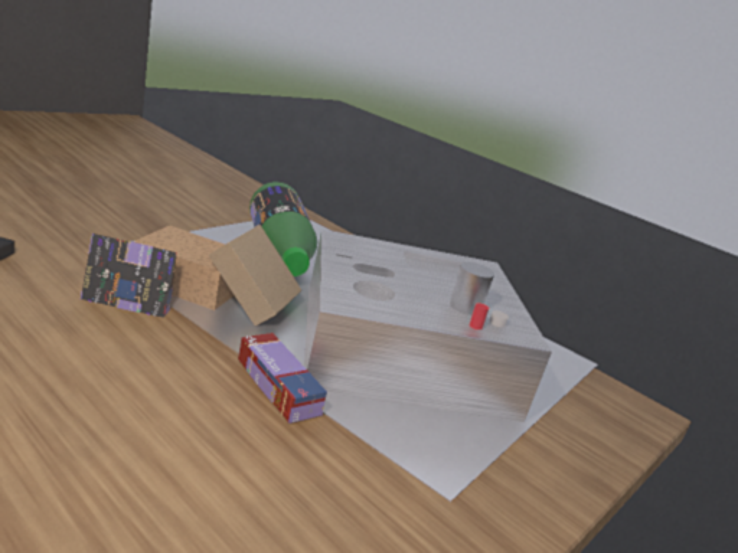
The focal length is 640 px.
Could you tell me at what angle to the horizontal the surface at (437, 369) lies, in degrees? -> 90°
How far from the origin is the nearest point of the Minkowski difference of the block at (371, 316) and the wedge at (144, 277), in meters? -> 0.136 m
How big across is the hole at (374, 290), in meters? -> 0.040 m
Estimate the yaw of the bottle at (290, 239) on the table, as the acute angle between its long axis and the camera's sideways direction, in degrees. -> 75°
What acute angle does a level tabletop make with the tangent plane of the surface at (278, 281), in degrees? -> 44°
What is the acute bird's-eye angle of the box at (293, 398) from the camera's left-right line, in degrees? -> 54°
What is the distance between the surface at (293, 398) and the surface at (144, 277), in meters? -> 0.212 m
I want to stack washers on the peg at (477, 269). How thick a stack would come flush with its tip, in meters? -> 0.040 m
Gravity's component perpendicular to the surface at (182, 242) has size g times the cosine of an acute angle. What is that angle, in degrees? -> 0°
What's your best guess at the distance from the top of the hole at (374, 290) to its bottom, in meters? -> 0.009 m
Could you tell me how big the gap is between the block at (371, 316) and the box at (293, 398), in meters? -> 0.004 m
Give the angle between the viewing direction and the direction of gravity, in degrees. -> 67°
